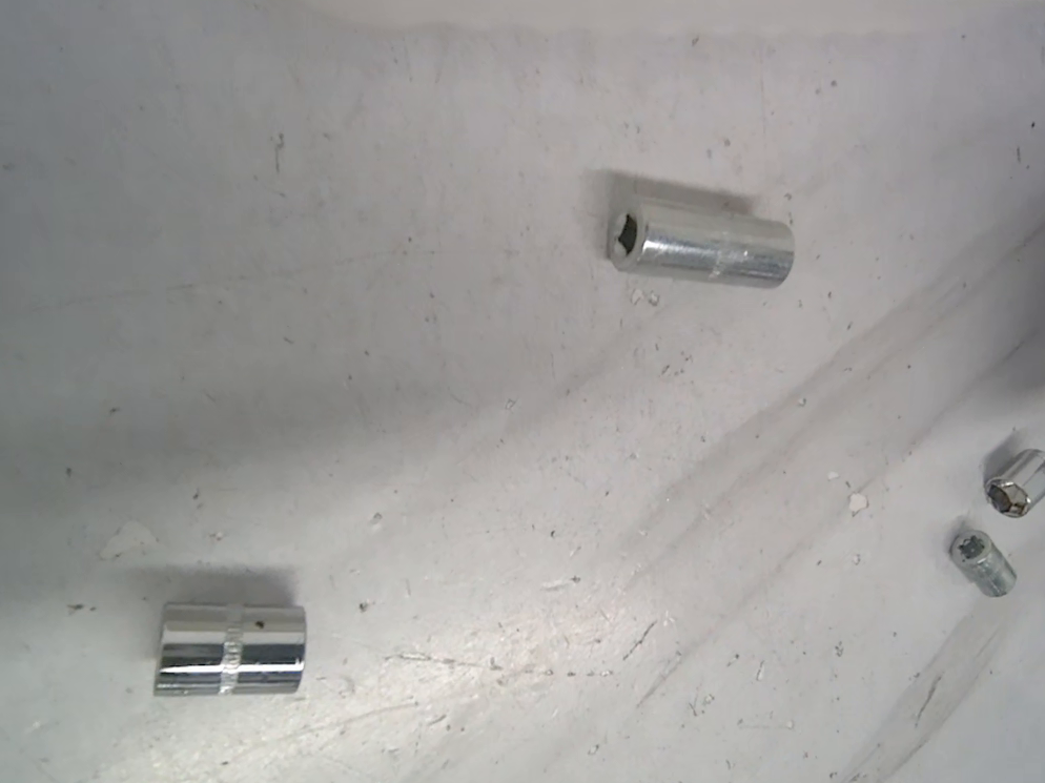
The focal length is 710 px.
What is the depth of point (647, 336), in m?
0.185
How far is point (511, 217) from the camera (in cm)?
16.1
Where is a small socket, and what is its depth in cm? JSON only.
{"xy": [974, 555], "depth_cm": 26.6}
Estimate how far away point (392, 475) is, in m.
0.159
